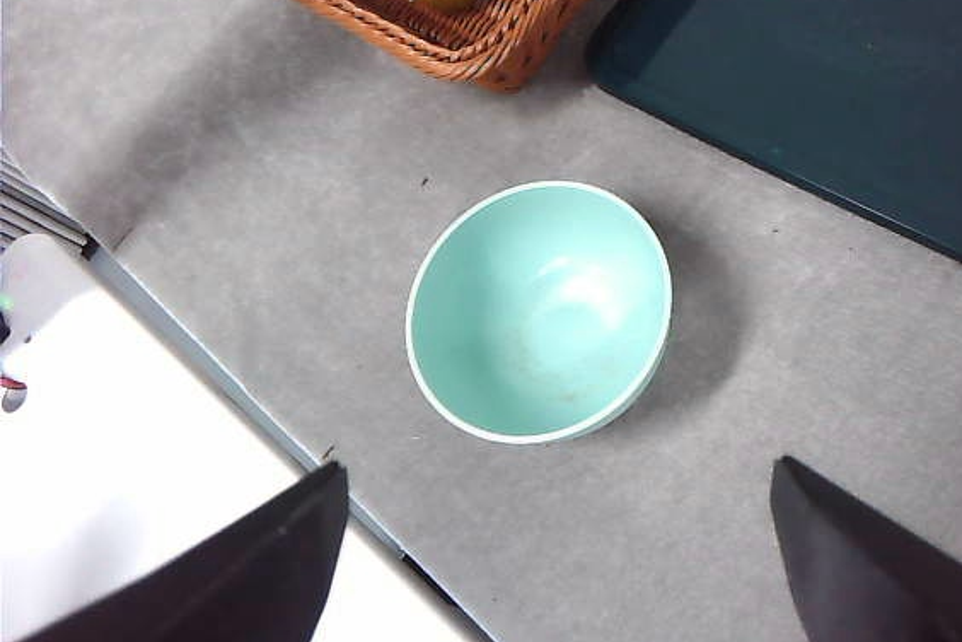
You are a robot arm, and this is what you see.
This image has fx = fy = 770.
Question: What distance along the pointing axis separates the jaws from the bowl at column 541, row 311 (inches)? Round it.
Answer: 10 inches.

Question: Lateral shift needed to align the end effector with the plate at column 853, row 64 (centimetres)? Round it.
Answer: 15 centimetres to the right.

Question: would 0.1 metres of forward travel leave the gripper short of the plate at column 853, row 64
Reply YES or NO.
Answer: YES.

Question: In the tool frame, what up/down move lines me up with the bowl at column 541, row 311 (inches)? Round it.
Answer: 3 inches down.

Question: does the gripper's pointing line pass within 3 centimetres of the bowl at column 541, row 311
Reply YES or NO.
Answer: NO.

